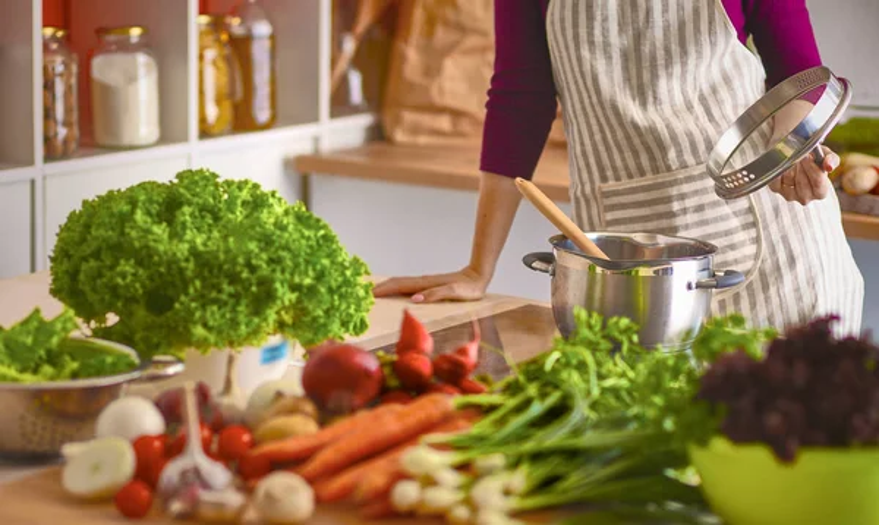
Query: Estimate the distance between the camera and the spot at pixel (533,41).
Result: 9.6 feet
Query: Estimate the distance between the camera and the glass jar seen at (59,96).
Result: 11.8 feet
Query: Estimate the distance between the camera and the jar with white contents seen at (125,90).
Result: 12.4 feet
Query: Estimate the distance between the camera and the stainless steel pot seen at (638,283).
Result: 7.7 feet
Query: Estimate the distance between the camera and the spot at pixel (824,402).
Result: 6.1 feet
